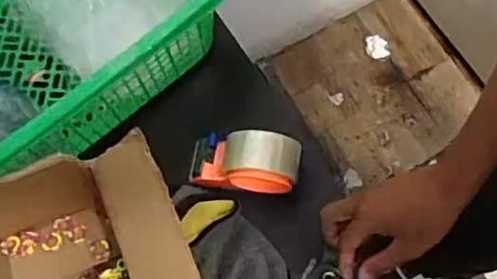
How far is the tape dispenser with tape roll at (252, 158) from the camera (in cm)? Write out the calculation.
Edge pixels: (193, 153), (299, 166)
True size ≈ 13.1 cm
Size in the image = √((299 - 193)² + (166 - 153)²) = 107 px
Focal length ≈ 580 px
Distance from the camera = focal length × true size / size in the image = 580 × 13.1 / 107 = 71.0 cm
